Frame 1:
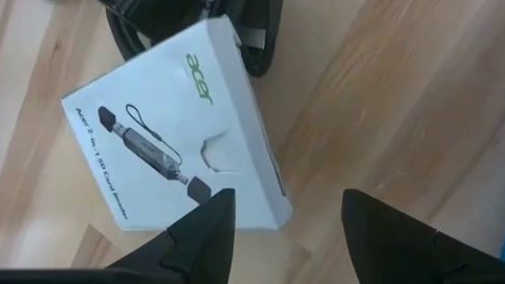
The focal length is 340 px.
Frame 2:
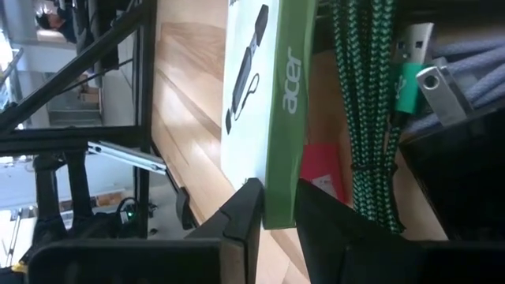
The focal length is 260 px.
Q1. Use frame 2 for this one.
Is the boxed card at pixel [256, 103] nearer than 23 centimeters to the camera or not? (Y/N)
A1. Y

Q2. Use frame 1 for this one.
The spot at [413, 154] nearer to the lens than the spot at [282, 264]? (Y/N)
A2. Y

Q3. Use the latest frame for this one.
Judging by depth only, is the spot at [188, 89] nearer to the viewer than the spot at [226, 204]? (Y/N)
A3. N

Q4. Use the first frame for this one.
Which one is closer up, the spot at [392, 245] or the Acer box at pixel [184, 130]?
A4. I'd say the spot at [392, 245].

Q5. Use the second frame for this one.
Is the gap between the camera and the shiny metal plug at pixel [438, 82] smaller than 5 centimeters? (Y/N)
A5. N

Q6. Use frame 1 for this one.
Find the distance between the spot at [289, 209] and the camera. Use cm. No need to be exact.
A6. Maybe 14 centimeters.

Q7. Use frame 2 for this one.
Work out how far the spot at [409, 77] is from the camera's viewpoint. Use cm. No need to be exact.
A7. The camera is 9 centimeters from the spot at [409, 77].

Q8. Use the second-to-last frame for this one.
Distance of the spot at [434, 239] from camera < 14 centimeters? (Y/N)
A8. Y

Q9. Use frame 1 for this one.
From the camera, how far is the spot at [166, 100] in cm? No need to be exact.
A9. That's 14 centimeters.

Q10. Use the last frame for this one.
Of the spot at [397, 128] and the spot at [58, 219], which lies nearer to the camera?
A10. The spot at [397, 128] is closer.

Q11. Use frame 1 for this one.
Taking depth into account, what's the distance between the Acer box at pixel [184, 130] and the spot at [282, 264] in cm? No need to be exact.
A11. Around 9 centimeters, point to point.

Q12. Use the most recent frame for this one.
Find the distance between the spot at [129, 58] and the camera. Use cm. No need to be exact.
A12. The depth is 57 centimeters.

